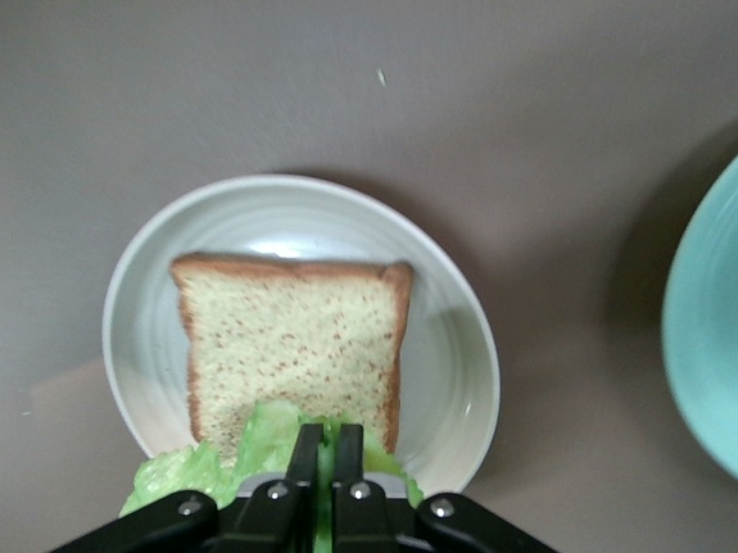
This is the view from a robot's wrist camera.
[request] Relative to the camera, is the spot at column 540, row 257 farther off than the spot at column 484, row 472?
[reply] no
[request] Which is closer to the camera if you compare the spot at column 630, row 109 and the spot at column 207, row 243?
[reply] the spot at column 630, row 109
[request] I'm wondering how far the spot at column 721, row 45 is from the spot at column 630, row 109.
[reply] 0.038 m
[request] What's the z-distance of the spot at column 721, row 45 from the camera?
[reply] 0.191 m
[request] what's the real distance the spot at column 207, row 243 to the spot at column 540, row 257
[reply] 0.156 m
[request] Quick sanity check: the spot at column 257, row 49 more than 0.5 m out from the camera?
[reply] no
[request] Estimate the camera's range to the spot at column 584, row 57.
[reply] 0.201 m
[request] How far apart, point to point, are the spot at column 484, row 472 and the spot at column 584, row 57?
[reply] 0.207 m
